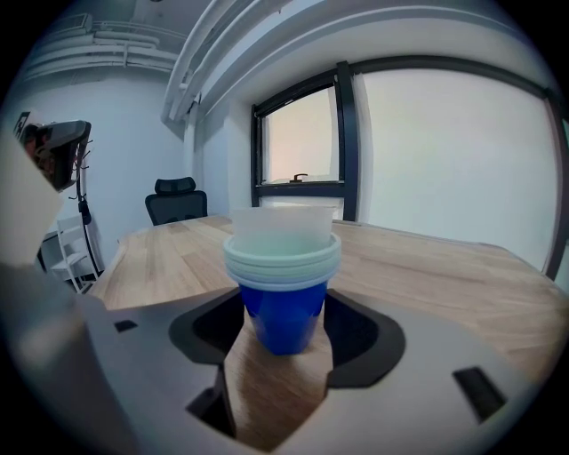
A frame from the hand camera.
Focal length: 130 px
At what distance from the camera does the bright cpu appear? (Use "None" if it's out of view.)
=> None
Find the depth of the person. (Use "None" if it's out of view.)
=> None
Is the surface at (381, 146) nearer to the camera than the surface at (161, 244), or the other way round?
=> In the comparison between the surface at (161, 244) and the surface at (381, 146), the closer to the camera is the surface at (161, 244).
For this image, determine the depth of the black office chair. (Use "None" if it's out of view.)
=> From the lens, the black office chair is about 94 centimetres away.
